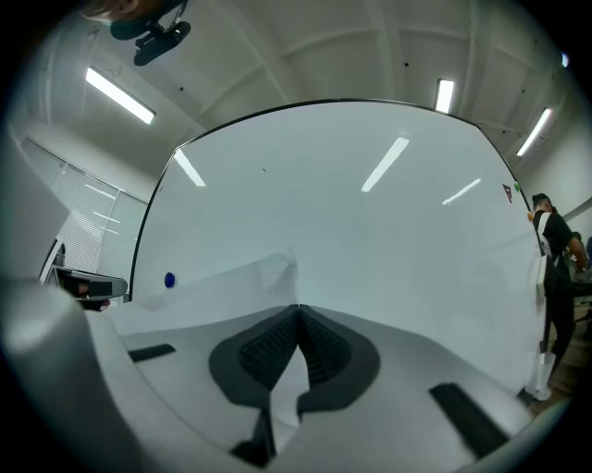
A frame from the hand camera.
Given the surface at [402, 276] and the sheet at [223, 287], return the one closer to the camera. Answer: surface at [402, 276]
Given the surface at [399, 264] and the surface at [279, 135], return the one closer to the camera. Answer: surface at [399, 264]
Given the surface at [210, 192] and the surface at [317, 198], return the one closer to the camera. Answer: surface at [317, 198]
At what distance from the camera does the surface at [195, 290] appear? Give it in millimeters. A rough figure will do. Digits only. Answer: 180
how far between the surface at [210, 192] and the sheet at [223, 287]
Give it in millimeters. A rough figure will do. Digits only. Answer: 202
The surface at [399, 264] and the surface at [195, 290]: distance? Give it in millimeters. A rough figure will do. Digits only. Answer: 292
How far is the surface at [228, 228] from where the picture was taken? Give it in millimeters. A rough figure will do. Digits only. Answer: 219
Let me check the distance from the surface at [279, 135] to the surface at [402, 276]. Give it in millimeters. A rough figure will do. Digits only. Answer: 358
